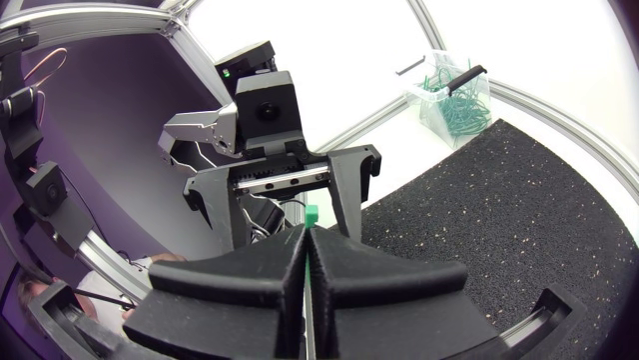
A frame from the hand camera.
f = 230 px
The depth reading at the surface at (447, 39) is 59.5cm.
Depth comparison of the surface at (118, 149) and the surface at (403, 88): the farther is the surface at (118, 149).
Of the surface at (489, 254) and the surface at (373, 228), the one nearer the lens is the surface at (489, 254).
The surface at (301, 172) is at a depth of 17.5cm.
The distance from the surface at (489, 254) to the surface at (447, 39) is 71.0cm.
